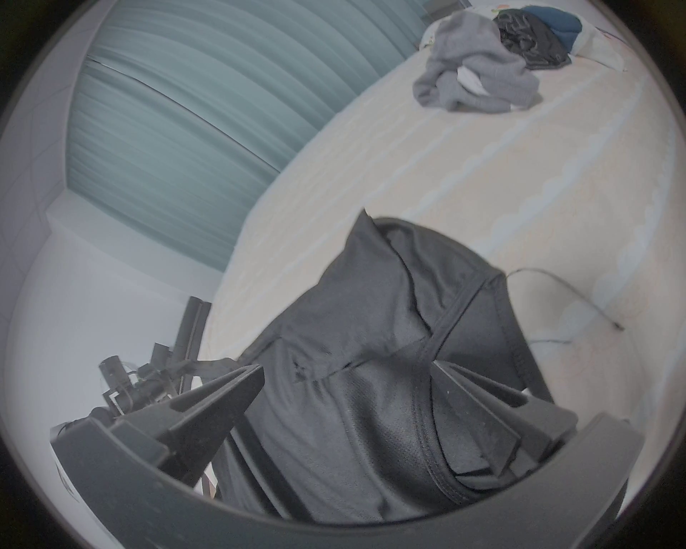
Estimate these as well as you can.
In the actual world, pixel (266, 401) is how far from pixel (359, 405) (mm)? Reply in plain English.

About 158 mm.

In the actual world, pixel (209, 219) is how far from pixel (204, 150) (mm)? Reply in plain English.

About 722 mm.

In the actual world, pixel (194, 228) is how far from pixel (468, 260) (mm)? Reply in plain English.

About 2279 mm.

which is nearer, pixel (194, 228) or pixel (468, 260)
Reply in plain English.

Pixel (468, 260) is nearer.

